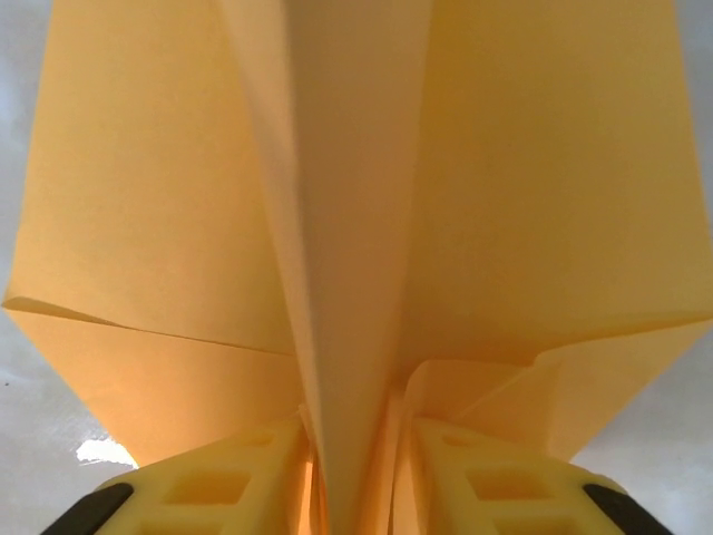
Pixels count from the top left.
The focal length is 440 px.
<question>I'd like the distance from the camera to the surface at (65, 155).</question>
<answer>7.7 centimeters from the camera.</answer>
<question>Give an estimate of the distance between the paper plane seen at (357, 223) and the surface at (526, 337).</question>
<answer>~4.3 centimeters</answer>
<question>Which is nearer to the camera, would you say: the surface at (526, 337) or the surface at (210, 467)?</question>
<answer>The surface at (210, 467) is the nearer one.</answer>
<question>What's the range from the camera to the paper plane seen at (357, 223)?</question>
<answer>Close to 8.1 centimeters.</answer>
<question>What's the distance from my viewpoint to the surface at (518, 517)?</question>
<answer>Looks like 5.7 centimeters.</answer>
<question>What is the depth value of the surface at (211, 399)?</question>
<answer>It's about 9.0 centimeters away.</answer>
